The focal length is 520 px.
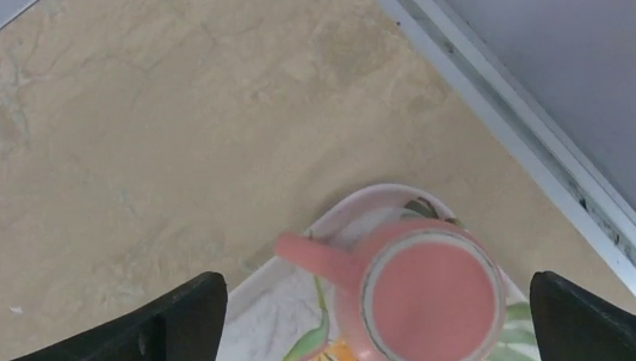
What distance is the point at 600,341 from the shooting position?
0.305 feet

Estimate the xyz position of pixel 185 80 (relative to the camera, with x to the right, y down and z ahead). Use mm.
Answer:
(-80, -60, 336)

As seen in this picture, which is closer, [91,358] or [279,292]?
[91,358]

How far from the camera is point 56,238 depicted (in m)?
0.325

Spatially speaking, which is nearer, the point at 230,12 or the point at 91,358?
the point at 91,358

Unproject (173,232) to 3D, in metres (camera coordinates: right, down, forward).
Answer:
(-0.085, 0.032, 0.319)

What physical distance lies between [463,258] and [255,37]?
206 mm

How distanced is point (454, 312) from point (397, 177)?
13.0cm

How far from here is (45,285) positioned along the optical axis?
0.320 metres

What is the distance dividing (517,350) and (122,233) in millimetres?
243

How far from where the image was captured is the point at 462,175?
0.309 m

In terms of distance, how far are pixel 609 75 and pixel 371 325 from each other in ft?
0.608

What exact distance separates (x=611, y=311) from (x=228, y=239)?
0.800 feet

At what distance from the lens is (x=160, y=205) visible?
323mm

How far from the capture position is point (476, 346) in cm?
18.9

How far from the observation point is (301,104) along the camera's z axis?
0.326 metres

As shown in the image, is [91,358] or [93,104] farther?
[93,104]

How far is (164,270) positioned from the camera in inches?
12.43

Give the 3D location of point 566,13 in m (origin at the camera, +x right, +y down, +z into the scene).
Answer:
(0.130, -0.087, 0.265)

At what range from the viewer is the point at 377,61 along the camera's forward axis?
0.327 m

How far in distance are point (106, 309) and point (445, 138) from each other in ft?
0.740

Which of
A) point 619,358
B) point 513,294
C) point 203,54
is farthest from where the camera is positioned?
point 203,54

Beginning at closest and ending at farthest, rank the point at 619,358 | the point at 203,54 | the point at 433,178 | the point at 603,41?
the point at 619,358
the point at 603,41
the point at 433,178
the point at 203,54
